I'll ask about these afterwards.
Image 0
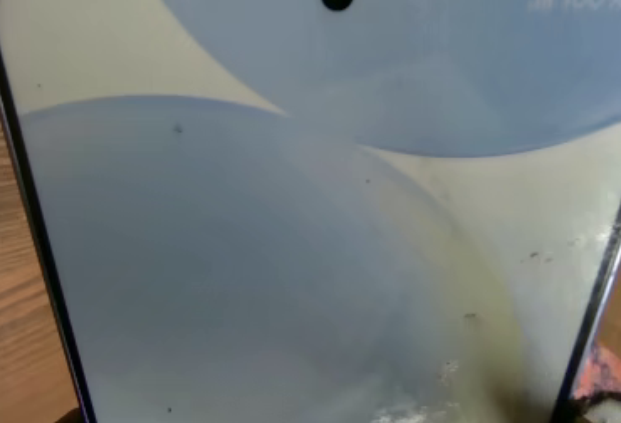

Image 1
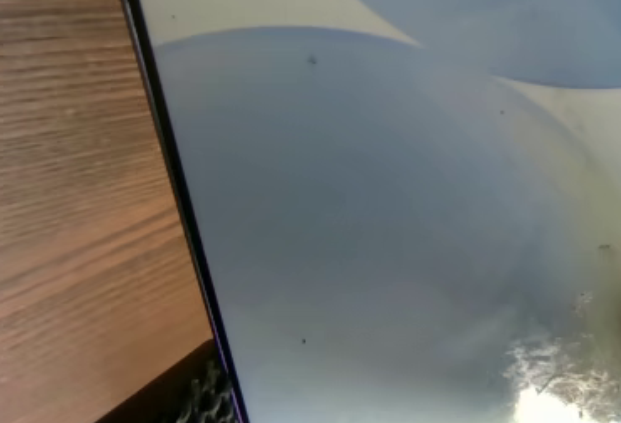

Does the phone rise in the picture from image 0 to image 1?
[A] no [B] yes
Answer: [B] yes
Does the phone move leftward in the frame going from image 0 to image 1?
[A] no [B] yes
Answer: [A] no
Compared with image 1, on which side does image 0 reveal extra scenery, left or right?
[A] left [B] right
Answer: [B] right
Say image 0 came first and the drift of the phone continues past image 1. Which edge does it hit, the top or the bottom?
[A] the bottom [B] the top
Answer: [B] the top
